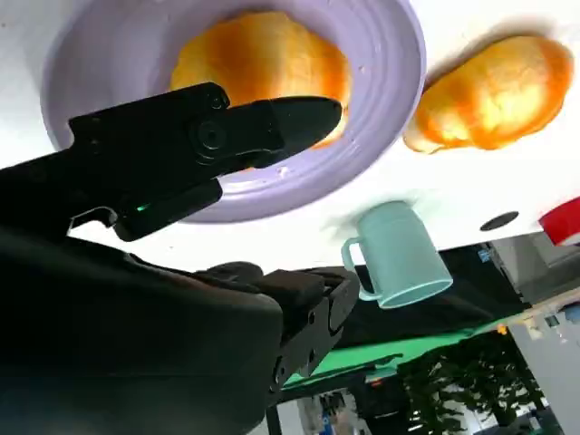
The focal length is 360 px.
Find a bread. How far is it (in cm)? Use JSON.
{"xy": [263, 59], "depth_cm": 14.5}
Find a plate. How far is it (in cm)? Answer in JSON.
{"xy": [381, 109], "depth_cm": 22.6}
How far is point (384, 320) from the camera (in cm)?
83.1
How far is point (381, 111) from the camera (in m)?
0.23
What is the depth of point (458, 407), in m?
3.69
